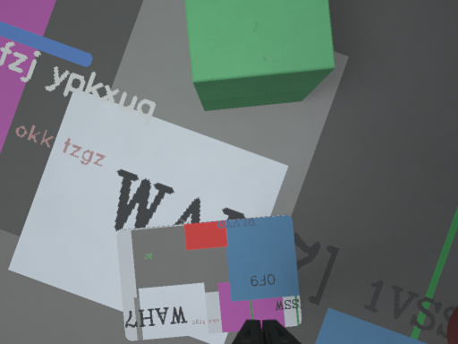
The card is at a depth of fifteen centimetres.
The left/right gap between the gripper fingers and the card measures two centimetres left.
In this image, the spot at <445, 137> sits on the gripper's right.
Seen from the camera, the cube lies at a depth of ten centimetres.
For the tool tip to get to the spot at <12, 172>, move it twelve centimetres left, six centimetres up and three centimetres forward.
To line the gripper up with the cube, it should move zero centimetres left and ten centimetres up.
